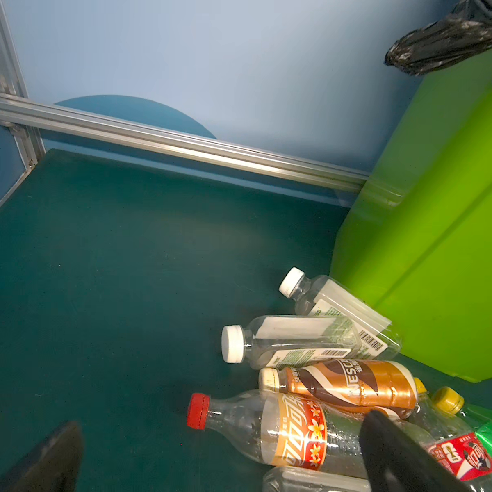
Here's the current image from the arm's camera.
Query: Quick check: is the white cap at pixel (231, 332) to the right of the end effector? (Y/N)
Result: Y
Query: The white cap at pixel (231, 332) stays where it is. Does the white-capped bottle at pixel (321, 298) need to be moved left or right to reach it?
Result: left
